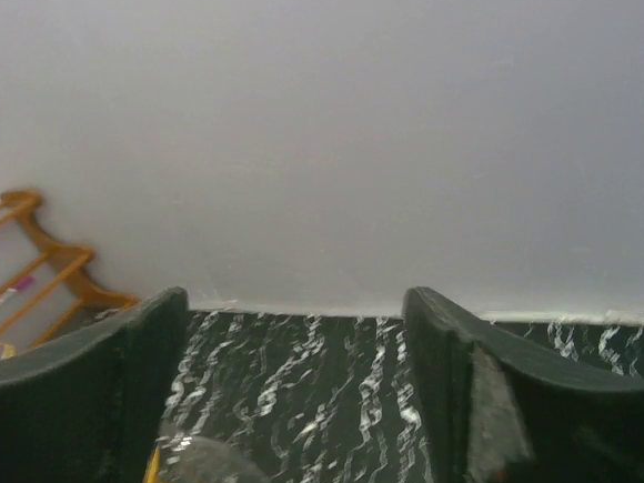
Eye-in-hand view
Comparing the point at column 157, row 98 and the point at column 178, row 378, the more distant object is the point at column 178, row 378.
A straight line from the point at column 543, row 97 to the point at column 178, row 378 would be 67.7 cm long.
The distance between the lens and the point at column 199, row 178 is 69.7 cm.
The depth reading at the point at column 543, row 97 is 48.3 cm.
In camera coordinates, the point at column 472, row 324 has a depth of 10.4 cm.
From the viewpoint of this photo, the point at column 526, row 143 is 52.0 cm away.
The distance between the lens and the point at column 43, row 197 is 83.5 cm.
